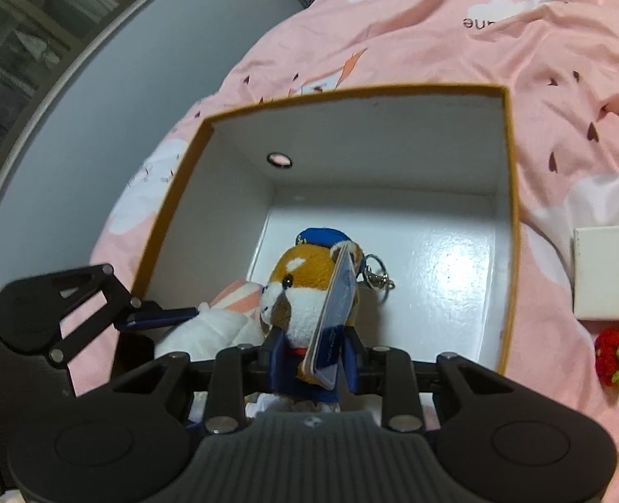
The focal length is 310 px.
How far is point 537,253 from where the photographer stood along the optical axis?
167 millimetres

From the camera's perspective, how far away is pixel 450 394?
0.224 ft

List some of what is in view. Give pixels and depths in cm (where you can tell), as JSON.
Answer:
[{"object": "orange-rimmed white box", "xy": [512, 213], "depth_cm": 11.0}, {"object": "white card box", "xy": [616, 271]}, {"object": "brown sailor bear plush", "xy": [303, 296], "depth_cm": 12.7}]

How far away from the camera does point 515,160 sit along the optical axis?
11.1 cm

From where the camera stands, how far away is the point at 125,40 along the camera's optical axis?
932mm

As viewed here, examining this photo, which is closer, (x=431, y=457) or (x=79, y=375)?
(x=431, y=457)

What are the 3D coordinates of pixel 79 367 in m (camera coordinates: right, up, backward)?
(-0.208, -0.101, -0.210)

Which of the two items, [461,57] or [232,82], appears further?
[232,82]

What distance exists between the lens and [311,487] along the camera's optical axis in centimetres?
3.9

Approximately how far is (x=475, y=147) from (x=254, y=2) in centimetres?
182.5

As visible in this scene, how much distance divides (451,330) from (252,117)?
8.23 inches

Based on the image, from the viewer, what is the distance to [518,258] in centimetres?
9.9

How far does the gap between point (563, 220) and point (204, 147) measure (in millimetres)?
267

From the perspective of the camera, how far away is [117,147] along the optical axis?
3.480 feet

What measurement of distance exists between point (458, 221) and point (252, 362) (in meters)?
0.19

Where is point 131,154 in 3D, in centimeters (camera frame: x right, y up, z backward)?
(-75.3, 41.4, -112.0)

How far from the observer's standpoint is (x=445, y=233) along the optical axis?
0.724 ft
